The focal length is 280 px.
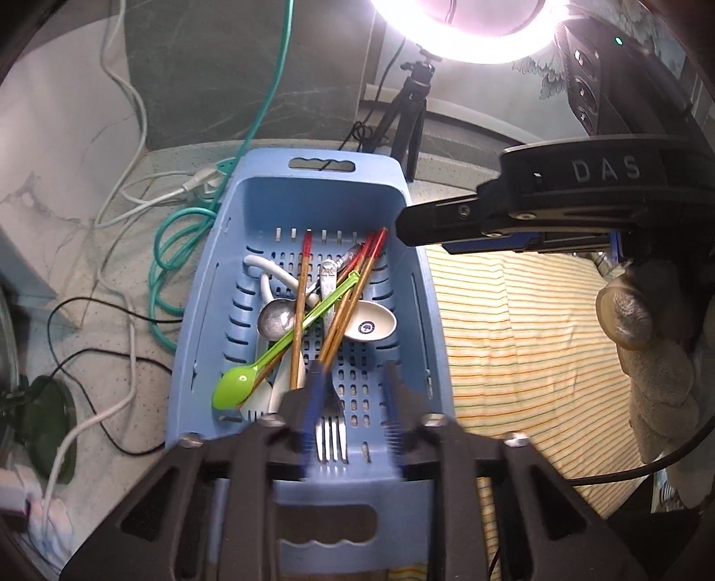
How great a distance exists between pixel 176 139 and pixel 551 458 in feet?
2.13

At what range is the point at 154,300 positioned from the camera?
24.0 centimetres

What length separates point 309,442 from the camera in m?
0.08

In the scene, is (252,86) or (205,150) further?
(205,150)

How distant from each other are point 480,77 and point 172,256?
52.4cm

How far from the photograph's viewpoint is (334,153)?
0.940ft

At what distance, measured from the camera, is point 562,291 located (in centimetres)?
29.7

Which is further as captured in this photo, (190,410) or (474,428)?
(474,428)

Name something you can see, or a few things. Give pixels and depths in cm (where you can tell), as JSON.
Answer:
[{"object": "striped cloth", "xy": [513, 335], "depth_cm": 25.0}, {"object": "blue basket", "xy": [206, 313], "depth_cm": 18.1}, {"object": "big round lamp", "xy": [464, 27]}]

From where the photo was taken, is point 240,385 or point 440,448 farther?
point 240,385

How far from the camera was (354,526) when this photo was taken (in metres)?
0.12

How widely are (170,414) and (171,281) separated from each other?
188mm

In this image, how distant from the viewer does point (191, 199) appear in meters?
0.29

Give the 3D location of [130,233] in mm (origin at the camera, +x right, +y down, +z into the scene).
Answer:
(-316, -91, 289)

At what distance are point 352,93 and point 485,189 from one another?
0.33 meters

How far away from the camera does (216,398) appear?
0.18 meters

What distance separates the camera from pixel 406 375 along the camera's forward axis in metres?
0.22

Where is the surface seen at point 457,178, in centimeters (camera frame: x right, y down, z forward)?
(18.1, -20.6, 41.9)
